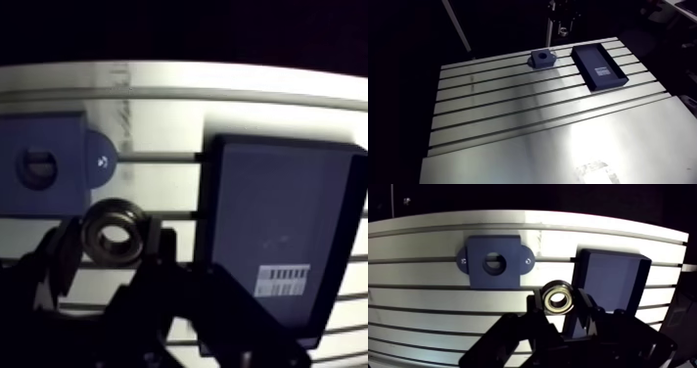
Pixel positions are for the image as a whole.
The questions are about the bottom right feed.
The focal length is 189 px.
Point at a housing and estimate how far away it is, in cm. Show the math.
Pixel: (495, 279)
Opposite edges: (456, 262), (534, 262)
Size in pixels = 534 - 456 = 78 px
Physical size ≈ 11.8 cm
Distance = focal length × physical size / size in pixels = 189 × 11.8 / 78 = 28.6 cm
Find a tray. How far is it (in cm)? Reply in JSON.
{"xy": [612, 277], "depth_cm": 30.3}
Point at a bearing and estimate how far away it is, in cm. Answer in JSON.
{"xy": [558, 301], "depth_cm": 18.7}
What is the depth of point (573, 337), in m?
0.33
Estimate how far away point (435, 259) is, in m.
0.28
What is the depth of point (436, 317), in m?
0.32
